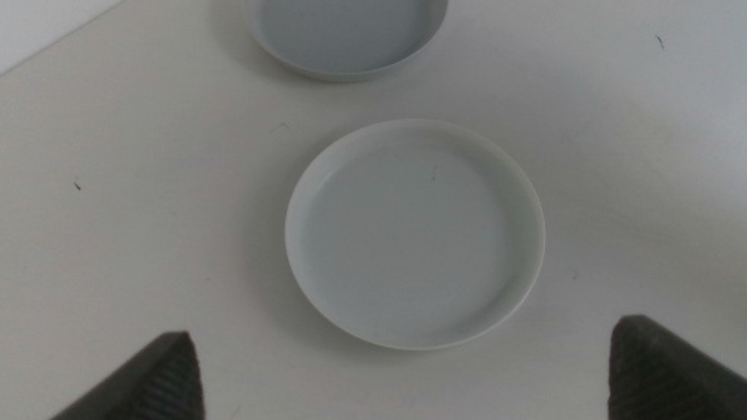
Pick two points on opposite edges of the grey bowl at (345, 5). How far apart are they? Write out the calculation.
Actual size ≈ 18.9 cm
Edge pixels: (248, 9), (446, 9)
Size in pixels = 446 − 248 = 198 px
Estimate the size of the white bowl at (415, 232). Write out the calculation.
Actual size ≈ 18.7 cm
Edge pixels: (285, 235), (544, 235)
Size in pixels = 544 − 285 = 259 px
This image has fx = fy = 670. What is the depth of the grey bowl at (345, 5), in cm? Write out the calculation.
Distance from the camera = focal length × actual size / size in pixels = 670 × 18.9 / 198 = 64.0 cm
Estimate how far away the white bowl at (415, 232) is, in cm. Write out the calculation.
Distance from the camera = focal length × actual size / size in pixels = 670 × 18.7 / 259 = 48.4 cm
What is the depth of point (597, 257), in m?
0.51
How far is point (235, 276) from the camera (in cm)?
49.4
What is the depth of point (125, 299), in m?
0.48
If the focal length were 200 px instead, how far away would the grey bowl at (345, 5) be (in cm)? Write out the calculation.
Distance from the camera = focal length × actual size / size in pixels = 200 × 18.9 / 198 = 19.1 cm
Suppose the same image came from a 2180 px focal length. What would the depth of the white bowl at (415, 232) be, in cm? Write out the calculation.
Distance from the camera = focal length × actual size / size in pixels = 2180 × 18.7 / 259 = 157.4 cm
